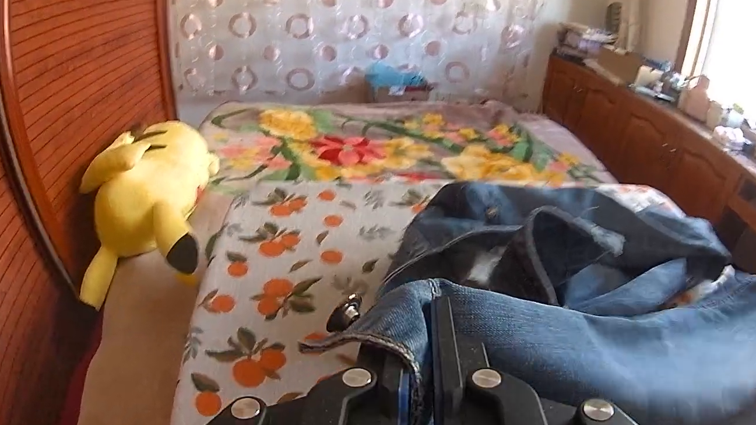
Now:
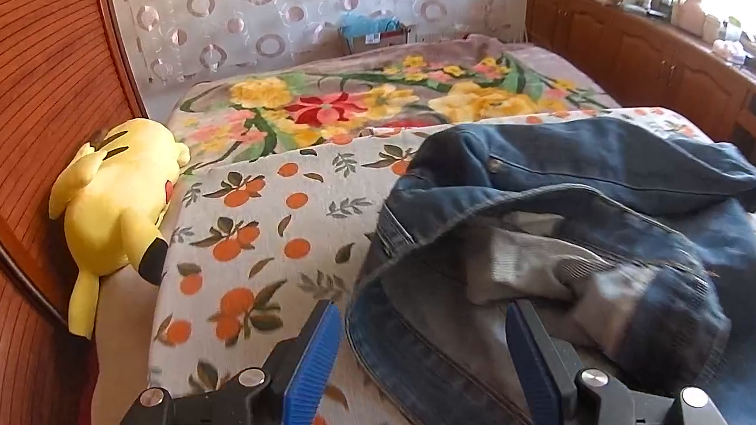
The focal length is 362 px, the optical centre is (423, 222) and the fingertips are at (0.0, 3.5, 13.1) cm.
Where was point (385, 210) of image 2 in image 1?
[403, 239]
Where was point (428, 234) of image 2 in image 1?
[437, 248]
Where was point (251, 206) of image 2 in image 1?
[294, 218]
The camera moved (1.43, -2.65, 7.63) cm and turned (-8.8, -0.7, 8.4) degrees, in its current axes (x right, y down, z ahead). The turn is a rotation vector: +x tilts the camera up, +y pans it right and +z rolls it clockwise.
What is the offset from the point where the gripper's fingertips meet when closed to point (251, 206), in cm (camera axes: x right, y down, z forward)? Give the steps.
Match in image 1: (294, 218)
Lens distortion: too large to triangulate
Depth by eye ≈ 29.0 cm
Right of the camera ≈ -15.0 cm
Down from the camera ≈ -1.4 cm
Offset = (right, down, depth) - fingertips = (-15.0, -1.4, 29.0) - (0.0, 3.5, 13.1) = (-15.0, -4.9, 15.9) cm
Between the fingers? no
